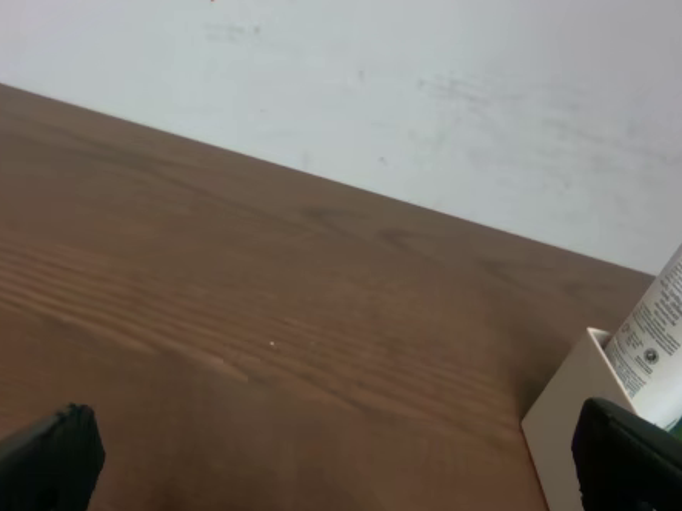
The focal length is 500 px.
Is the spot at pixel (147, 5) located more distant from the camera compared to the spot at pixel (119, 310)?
yes
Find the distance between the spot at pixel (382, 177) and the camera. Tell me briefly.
Close to 62.4cm.
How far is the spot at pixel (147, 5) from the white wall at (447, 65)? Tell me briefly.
Looks like 34.2cm.
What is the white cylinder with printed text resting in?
A white open-topped box
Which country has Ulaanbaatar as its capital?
Mongolia
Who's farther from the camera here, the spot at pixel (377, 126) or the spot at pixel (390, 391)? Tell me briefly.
It would be the spot at pixel (377, 126).
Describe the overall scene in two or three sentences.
A brown wood-grain surface fills most of the view, with a scuffed white wall behind it. At the right, a pale container holds a white cylinder covered in small print. Dark gripper tips show at the lower left and lower right corners.
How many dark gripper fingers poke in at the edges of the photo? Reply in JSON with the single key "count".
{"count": 2}
